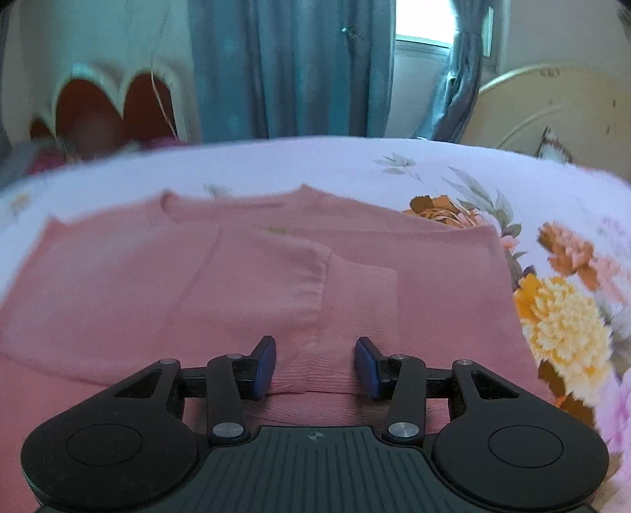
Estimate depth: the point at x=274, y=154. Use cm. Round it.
40 centimetres
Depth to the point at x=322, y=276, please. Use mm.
213 millimetres
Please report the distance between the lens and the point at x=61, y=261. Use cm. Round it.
24 centimetres
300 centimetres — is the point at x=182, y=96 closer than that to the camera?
Yes
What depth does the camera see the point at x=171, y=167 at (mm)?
407 millimetres
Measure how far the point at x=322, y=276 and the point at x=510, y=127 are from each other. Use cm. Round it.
136 centimetres
